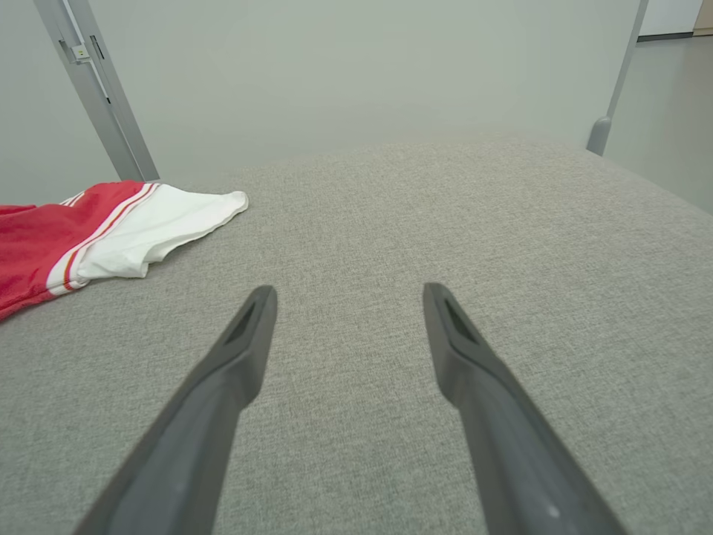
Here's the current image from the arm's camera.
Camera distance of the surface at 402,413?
Maybe 17.5 cm.
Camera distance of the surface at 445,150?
Maybe 41.4 cm.
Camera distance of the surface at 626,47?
Maybe 74.9 cm.
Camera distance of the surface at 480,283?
Maybe 23.7 cm.
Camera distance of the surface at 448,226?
Maybe 28.5 cm.
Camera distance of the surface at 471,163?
Maybe 37.9 cm.
